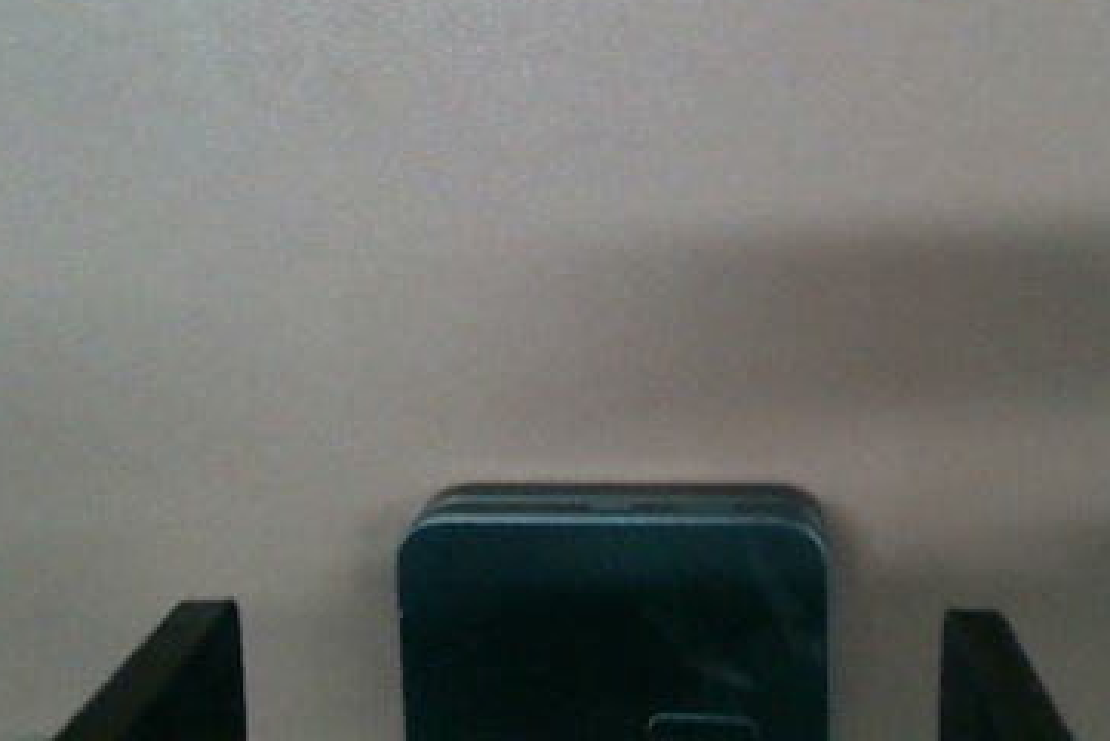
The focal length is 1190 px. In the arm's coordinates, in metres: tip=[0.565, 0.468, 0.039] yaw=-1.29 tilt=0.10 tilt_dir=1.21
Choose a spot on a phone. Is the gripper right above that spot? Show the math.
Phone: at (616, 647)
Where the gripper would land: (628, 561)
Error right in the image ≈ -0.002 m
Error up in the image ≈ -0.015 m
Image right, in the arm's axes = (cos(yaw), sin(yaw)) = (cos(-1.29), sin(-1.29)) = (0.277, -0.961)
Image up, in the arm's axes = (-sin(yaw), cos(yaw)) = (0.961, 0.277)
Move = error right * image right + error up * image up = -0.002 * (0.277, -0.961) + (-0.015) * (0.961, 0.277) = (-0.015, -0.002) m
Goal = tip + move = (0.565, 0.468) + (-0.015, -0.002) = (0.550, 0.466) m
Distance to move = sqrt((-0.015)^2 + (-0.002)^2) = 0.015 m
Lined up (within 0.02 m)? 0.015 < 0.02, so yes
